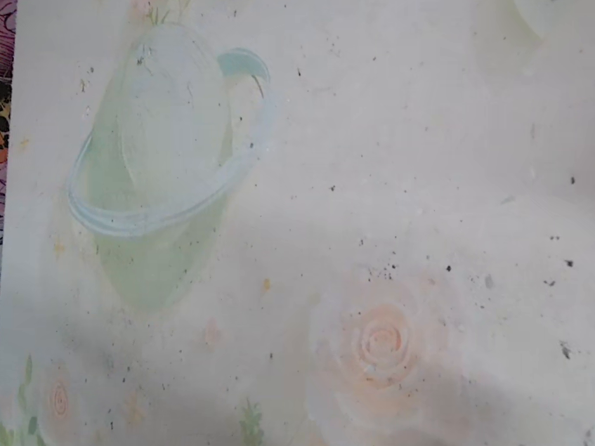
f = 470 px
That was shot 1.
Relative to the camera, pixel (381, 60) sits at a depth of 23.5 cm.
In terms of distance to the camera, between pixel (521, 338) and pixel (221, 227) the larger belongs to pixel (221, 227).
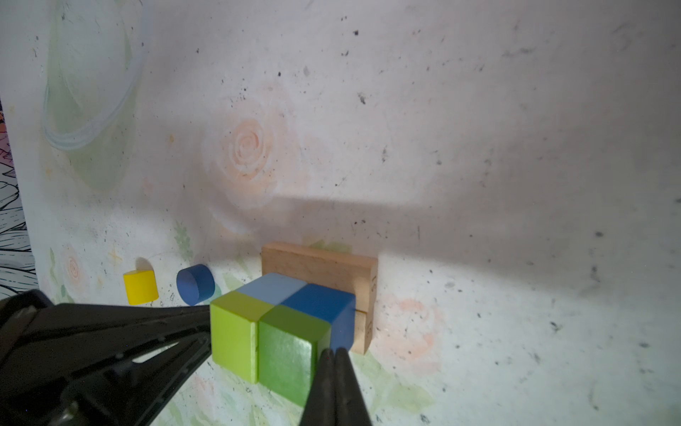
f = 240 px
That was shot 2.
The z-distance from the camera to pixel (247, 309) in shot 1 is 29.5 cm.
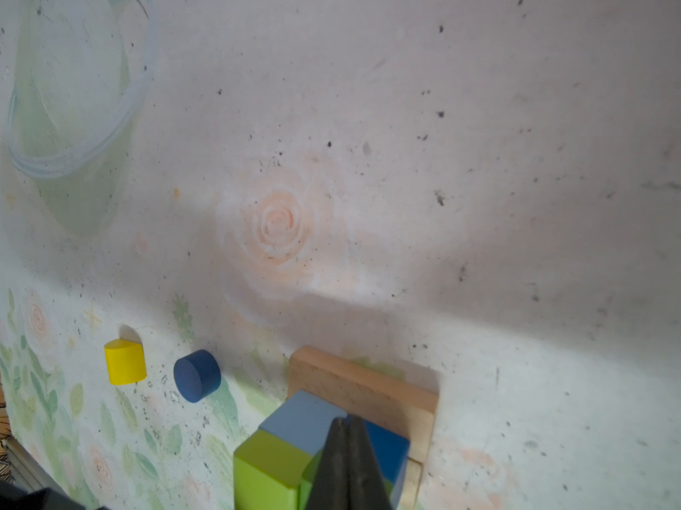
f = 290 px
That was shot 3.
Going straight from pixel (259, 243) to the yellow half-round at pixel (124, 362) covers 17.2 cm.
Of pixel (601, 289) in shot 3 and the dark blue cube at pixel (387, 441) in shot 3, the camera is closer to pixel (601, 289) in shot 3.
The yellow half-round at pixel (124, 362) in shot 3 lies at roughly 23.6 cm from the camera.
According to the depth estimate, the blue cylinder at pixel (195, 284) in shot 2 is 19.4 cm from the camera.
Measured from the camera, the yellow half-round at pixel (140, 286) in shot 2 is 24.3 cm away.
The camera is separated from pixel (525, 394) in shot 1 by 16.6 cm.
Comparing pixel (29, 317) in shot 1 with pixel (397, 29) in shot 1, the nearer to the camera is pixel (397, 29) in shot 1.
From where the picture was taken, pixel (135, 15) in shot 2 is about 20.1 cm away.
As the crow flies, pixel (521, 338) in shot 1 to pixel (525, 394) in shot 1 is 2.1 cm.
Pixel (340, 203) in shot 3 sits 14.1 cm from the camera.
